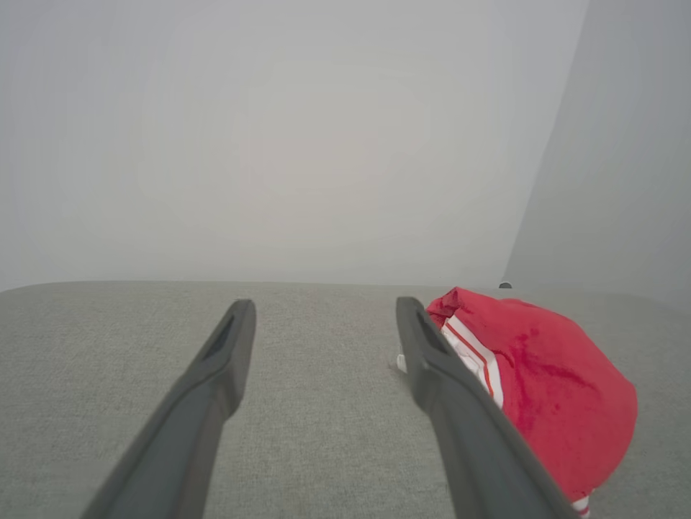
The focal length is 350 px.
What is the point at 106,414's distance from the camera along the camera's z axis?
26.4cm

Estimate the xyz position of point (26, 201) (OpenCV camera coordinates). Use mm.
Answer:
(-516, -93, 536)

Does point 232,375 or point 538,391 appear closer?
point 232,375

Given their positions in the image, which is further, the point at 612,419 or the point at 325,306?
the point at 325,306

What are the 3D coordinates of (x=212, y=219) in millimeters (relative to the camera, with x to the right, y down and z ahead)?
(-235, -70, 614)

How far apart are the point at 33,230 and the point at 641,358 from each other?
2.826ft

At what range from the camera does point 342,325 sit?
391 mm

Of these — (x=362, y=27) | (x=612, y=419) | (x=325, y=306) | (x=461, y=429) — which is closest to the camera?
(x=461, y=429)

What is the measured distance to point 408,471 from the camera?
249 millimetres

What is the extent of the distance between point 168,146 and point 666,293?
97.8 centimetres

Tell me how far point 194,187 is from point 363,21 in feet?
1.239

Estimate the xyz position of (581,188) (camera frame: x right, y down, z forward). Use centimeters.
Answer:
(46.9, -14.1, 71.6)

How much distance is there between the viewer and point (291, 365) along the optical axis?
0.327 m

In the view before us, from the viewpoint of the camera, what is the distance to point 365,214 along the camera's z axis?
67.4 centimetres

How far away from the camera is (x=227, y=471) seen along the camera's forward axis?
237mm

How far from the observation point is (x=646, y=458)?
0.269 metres

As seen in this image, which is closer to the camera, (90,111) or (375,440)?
(375,440)

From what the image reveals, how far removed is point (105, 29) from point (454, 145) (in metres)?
0.578

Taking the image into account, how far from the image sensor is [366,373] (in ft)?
1.067

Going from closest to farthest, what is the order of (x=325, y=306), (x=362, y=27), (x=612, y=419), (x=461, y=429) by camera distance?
(x=461, y=429) < (x=612, y=419) < (x=325, y=306) < (x=362, y=27)

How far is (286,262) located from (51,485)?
49.1 centimetres

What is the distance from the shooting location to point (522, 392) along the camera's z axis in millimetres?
282

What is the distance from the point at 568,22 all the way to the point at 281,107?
0.512 metres
